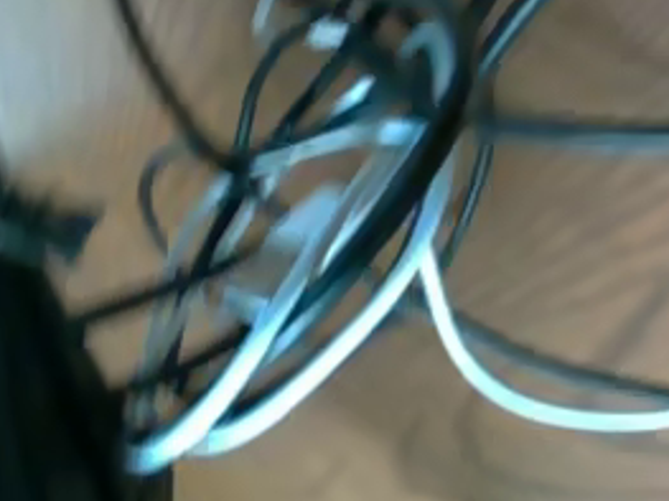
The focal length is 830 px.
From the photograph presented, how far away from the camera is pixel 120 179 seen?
568 mm

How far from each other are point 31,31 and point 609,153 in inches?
15.94

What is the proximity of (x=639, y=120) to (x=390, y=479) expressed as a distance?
0.357 meters

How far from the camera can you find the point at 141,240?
615mm

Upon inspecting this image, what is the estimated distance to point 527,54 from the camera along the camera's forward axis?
25.1 cm

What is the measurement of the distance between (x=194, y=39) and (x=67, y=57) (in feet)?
0.519

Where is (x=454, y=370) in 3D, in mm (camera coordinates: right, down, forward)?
(56, 57, 392)

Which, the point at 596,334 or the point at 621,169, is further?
the point at 596,334

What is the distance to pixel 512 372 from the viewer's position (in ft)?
1.175

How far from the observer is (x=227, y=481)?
90.9 centimetres

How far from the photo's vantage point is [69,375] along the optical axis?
0.140m

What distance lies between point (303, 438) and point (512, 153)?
1.284 feet

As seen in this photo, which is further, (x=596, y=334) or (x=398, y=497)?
(x=398, y=497)

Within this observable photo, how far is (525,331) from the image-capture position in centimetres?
33.3

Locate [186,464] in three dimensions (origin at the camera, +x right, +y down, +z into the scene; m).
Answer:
(-0.173, 0.250, 0.943)

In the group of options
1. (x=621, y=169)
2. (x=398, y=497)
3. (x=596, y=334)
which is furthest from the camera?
(x=398, y=497)

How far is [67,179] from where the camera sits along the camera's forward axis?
65.9 cm

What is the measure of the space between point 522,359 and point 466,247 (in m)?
0.056

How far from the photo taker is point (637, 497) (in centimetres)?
34.6

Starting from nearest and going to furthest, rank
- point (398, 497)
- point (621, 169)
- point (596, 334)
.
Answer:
1. point (621, 169)
2. point (596, 334)
3. point (398, 497)

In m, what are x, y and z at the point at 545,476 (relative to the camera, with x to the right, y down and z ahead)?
(0.100, 0.108, 0.390)

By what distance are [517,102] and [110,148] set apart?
35.2 cm
